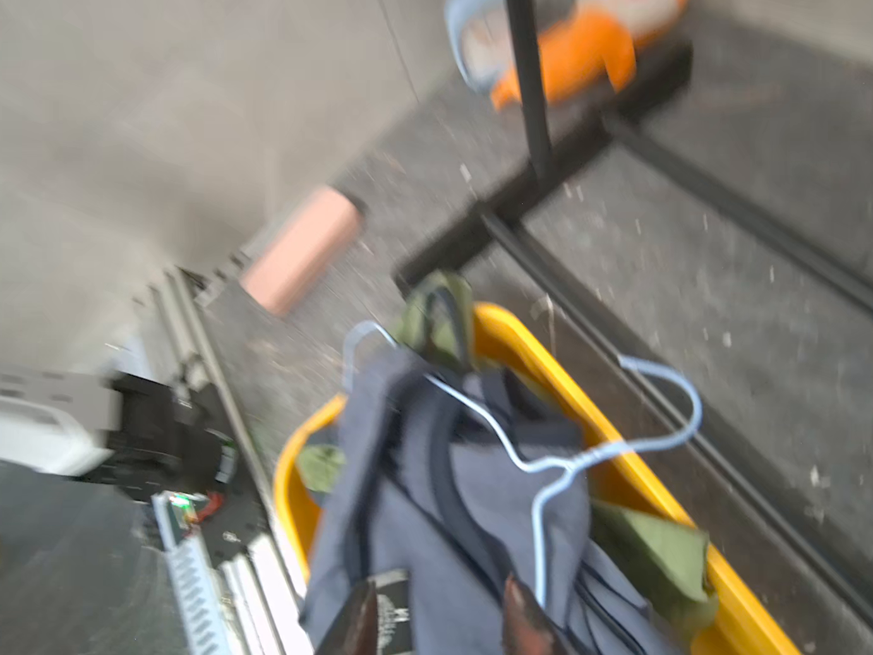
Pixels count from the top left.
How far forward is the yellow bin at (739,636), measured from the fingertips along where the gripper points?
approx. 103 millimetres
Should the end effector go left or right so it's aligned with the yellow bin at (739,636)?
right
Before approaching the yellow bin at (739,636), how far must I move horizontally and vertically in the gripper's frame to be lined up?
181 millimetres to the right, 173 millimetres down
